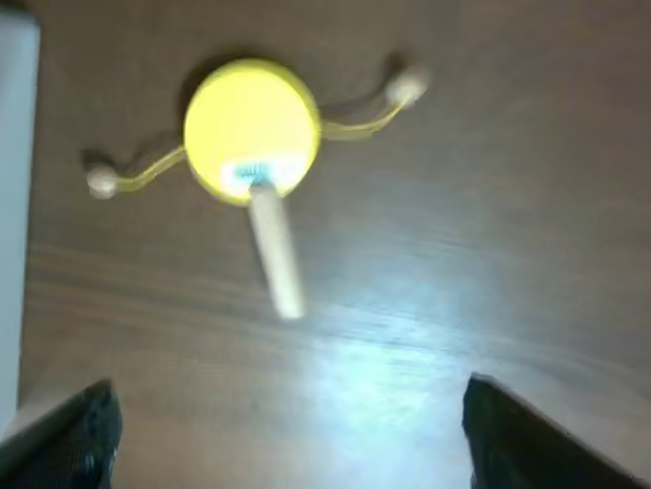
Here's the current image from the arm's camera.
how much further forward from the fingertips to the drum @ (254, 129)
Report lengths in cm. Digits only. 9.0
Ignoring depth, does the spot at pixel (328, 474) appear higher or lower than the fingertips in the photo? lower
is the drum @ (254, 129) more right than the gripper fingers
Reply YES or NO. NO
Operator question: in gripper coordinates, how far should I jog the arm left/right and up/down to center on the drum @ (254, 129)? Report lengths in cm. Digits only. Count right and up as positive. -1.0, 4.2
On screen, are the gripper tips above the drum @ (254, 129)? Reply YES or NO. NO
